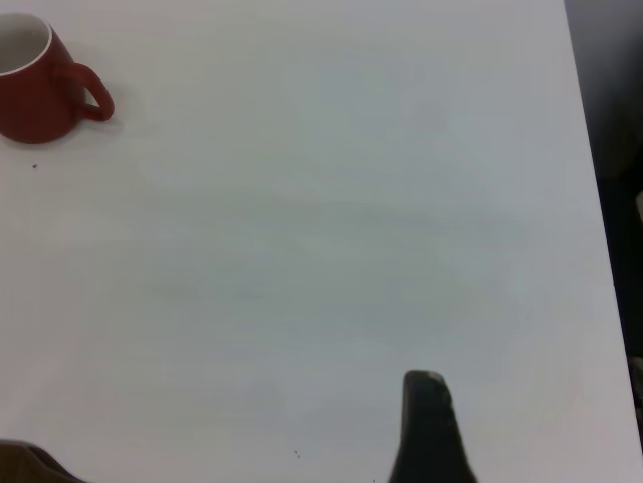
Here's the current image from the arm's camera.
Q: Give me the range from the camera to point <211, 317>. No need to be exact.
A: 498 mm
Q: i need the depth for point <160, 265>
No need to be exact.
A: 521 mm
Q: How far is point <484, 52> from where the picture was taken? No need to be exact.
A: 648 mm
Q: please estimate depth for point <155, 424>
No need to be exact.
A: 457 mm
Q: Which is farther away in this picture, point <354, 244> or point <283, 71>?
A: Point <283, 71>
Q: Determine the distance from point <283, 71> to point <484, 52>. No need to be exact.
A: 213 mm
